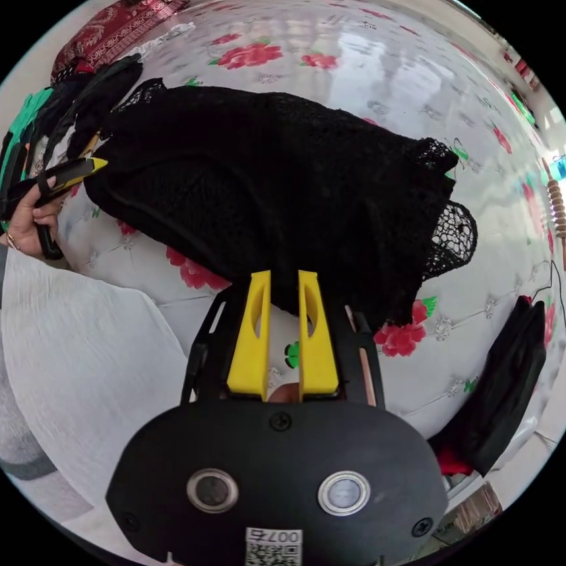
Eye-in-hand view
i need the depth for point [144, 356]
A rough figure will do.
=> Roughly 0.25 m
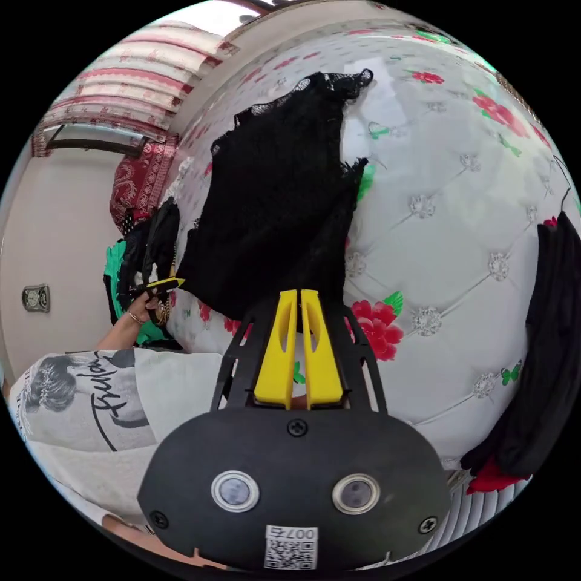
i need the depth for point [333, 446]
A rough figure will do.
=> Roughly 0.04 m
